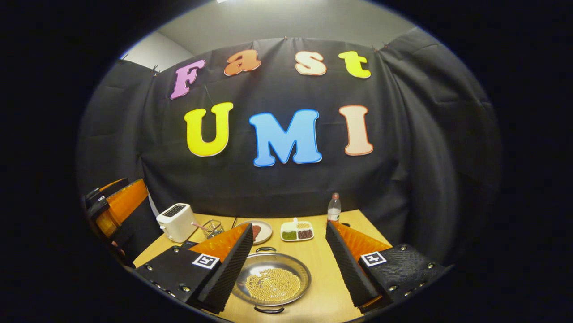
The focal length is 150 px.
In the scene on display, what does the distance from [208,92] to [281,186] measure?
2.365 ft

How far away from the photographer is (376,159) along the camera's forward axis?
0.702 m

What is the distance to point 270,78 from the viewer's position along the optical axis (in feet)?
2.012

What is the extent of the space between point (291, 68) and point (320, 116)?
1.133 feet

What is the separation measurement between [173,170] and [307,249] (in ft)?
2.946

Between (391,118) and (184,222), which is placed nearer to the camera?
(184,222)

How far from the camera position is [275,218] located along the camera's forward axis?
0.794m

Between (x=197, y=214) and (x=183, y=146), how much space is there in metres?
0.509

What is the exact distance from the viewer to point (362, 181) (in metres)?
0.731

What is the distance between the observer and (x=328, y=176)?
0.727 metres

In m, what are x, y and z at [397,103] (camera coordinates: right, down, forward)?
(0.643, -0.408, 0.580)

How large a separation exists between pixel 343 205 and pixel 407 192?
43.0 centimetres

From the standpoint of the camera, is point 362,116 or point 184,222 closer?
point 184,222

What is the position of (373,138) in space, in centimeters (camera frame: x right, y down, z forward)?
(47.4, -16.4, 67.7)

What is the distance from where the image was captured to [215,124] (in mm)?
661

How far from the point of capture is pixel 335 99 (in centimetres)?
63.7

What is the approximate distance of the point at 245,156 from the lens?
2.314 feet

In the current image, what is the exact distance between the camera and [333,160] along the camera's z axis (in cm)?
70.8

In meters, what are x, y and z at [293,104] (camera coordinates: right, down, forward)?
(0.033, -0.335, 0.649)

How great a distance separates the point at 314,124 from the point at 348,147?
21.9 centimetres
